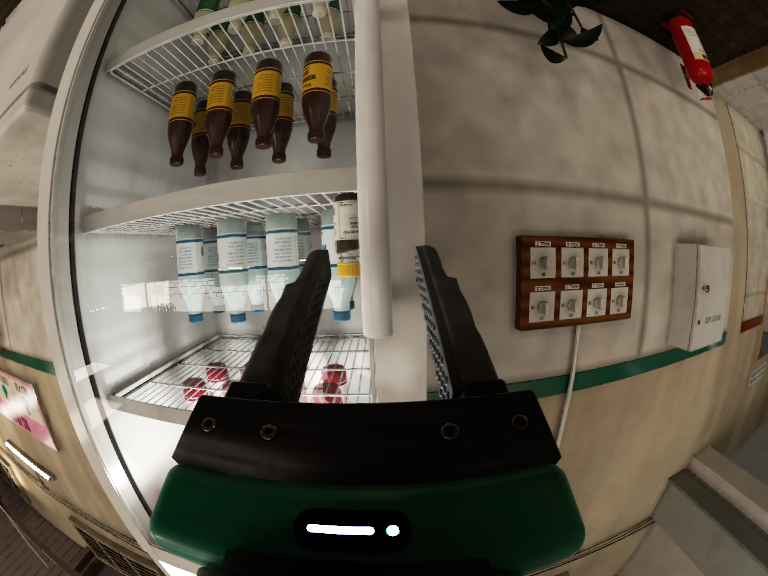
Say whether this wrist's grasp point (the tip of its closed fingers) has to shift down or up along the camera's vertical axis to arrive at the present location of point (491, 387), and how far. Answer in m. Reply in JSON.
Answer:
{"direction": "down", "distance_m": 0.041}

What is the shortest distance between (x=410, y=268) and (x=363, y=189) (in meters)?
0.092

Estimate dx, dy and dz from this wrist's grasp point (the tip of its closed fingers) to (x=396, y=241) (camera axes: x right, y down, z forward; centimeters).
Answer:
(1.7, -2.6, 9.8)

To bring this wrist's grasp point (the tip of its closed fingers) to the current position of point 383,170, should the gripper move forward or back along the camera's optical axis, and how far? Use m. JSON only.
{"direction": "forward", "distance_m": 0.035}

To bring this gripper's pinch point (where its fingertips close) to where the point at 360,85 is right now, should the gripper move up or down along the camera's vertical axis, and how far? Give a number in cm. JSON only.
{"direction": "up", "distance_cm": 13.7}

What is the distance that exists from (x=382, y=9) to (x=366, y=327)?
333mm

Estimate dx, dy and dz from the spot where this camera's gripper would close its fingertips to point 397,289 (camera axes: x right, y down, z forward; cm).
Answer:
(1.8, 1.6, 10.4)

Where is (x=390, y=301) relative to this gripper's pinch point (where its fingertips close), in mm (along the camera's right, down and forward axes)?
(11, 25, 49)

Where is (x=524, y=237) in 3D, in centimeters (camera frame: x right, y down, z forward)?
(42.8, -15.4, 84.8)

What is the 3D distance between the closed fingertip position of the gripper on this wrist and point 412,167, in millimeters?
134

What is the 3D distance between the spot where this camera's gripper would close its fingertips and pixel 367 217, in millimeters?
50

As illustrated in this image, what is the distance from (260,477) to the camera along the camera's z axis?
0.046 metres

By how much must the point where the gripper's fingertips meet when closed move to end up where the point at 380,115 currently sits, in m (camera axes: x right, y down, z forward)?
(0.004, -0.111, 0.029)

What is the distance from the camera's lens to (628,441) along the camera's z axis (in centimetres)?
102.7

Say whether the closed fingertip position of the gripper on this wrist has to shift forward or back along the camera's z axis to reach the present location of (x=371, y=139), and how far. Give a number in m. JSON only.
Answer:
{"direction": "forward", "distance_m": 0.029}

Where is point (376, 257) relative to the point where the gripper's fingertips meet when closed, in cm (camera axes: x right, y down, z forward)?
(0.1, -0.6, 3.9)

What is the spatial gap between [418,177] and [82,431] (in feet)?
2.140

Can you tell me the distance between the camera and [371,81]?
0.190 metres

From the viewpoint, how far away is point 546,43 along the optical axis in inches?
25.26

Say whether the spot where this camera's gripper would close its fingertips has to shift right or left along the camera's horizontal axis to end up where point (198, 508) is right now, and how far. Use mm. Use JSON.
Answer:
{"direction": "left", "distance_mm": 27}
